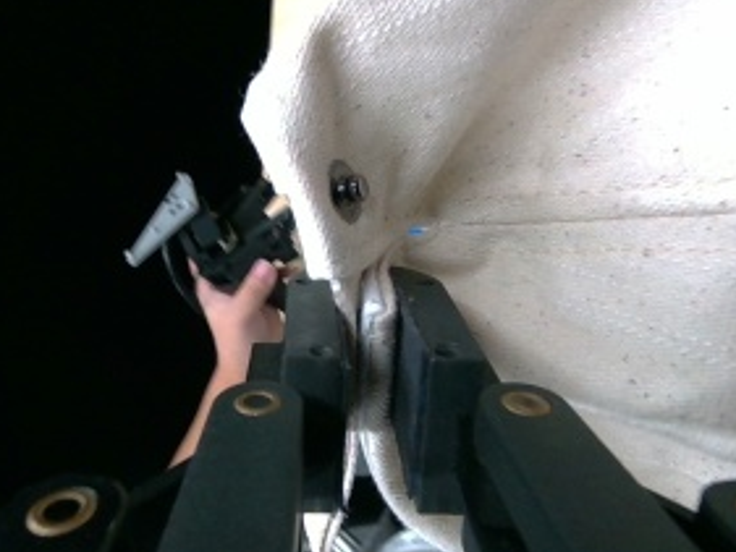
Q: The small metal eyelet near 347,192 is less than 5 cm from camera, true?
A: no
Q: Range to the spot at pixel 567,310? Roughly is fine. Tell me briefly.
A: From the lens, the spot at pixel 567,310 is about 13 cm away.
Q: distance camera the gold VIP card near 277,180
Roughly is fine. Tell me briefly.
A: No gold VIP card in view, so I can't say.
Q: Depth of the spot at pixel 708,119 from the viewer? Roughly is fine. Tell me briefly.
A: From where the picture was taken, the spot at pixel 708,119 is about 11 cm away.
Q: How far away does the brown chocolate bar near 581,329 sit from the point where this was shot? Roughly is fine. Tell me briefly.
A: No brown chocolate bar in view, so I can't say.
